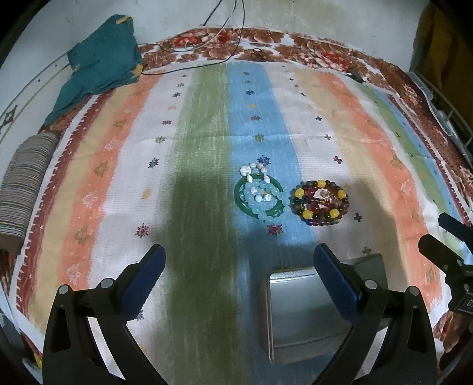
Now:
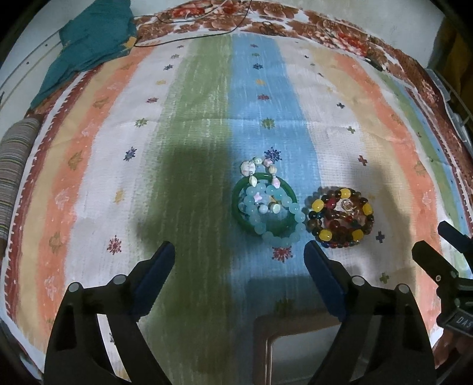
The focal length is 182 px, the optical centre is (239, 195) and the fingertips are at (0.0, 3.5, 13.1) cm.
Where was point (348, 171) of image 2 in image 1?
[326, 168]
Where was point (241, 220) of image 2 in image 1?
[242, 206]
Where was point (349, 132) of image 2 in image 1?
[326, 139]
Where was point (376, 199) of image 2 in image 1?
[352, 188]
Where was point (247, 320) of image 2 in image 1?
[251, 281]
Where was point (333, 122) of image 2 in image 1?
[312, 132]
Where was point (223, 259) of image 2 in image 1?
[230, 233]
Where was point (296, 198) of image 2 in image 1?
[282, 189]
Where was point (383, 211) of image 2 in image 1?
[359, 198]
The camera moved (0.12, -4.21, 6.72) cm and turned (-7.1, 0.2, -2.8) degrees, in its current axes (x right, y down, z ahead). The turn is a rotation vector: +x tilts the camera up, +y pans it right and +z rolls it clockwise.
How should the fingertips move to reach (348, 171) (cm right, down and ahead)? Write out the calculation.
In image 1: (326, 168)
Lens distortion: noticeable, but triangulation still works here
With the camera's turn undone = (326, 168) rotated by (7.1, -0.2, 2.8) degrees = (329, 149)
Parallax in y = 149 - 171 = -22 px
Pixels from centre = 149 - 195 = -46 px
Depth = (focal length × move down - pixels from centre × move ahead) / parallax = (182 × (-4.21) - (-46) × 6.72) / (-22) = (-766.22 - (-309.12)) / (-22) = -457.1 / (-22) = 20.8 cm
Right of the camera ≈ 14.4 cm
Down from the camera ≈ -3.2 cm
From the fingertips = (right, down, depth) - fingertips = (14.4, -3.2, 20.8) - (0.0, 3.5, 13.1) = (14.4, -6.7, 7.7) cm
Between the fingers? no
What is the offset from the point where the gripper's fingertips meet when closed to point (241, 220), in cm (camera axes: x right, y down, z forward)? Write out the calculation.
In image 1: (242, 206)
Lens distortion: small
With the camera's turn undone = (242, 206) rotated by (7.1, -0.2, 2.8) degrees = (241, 184)
Parallax in y = 184 - 220 = -36 px
Pixels from centre = 184 - 195 = -11 px
Depth = (focal length × move down - pixels from centre × move ahead) / parallax = (182 × (-4.21) - (-11) × 6.72) / (-36) = (-766.22 - (-73.92)) / (-36) = -692.3 / (-36) = 19.2 cm
Right of the camera = (x - centre x) × depth / focal length = (241 - 239) × 19.2 / 182 = 0.2 cm
Down from the camera = (y - centre y) × depth / focal length = (220 - 195) × 19.2 / 182 = 2.6 cm
From the fingertips = (right, down, depth) - fingertips = (0.2, 2.6, 19.2) - (0.0, 3.5, 13.1) = (0.2, -0.9, 6.1) cm
Between the fingers? no
